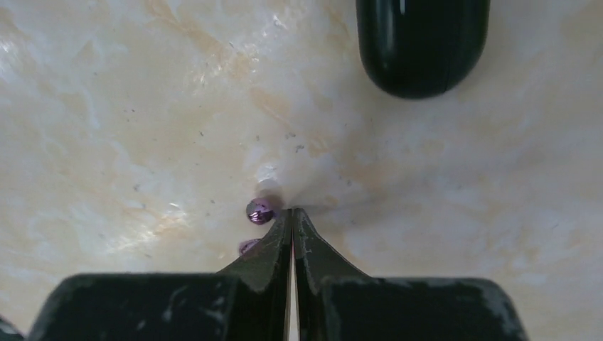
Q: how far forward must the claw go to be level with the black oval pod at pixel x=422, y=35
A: Roughly 10 mm.
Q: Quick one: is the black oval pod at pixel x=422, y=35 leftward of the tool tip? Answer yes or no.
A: no
